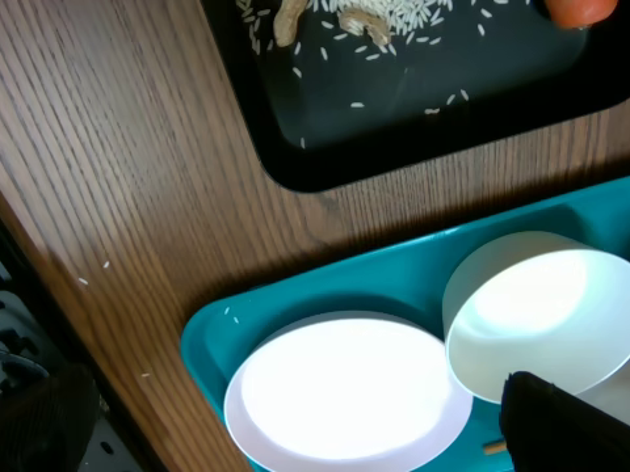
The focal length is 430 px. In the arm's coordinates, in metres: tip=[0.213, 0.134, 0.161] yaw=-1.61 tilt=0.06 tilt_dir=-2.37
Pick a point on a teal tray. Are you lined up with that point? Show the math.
Teal tray: at (391, 281)
Where the gripper would land: (288, 170)
Offset right in the picture: about 0.070 m
Offset up in the picture: about -0.088 m
Picture right, in the arm's axes = (cos(yaw), sin(yaw)) = (cos(-1.61), sin(-1.61)) = (-0.039, -0.999)
Picture up, in the arm's axes = (-sin(yaw), cos(yaw)) = (0.999, -0.039)
Move = offset right * picture right + offset up * picture up = 0.070 * (-0.039, -0.999) + (-0.088) * (0.999, -0.039) = (-0.091, -0.066) m
Goal = tip + move = (0.213, 0.134) + (-0.091, -0.066) = (0.122, 0.068) m
Length of the move = sqrt((-0.091)^2 + (-0.066)^2) = 0.112 m
Lined up (within 0.02 m)? 0.112 >= 0.02, so no
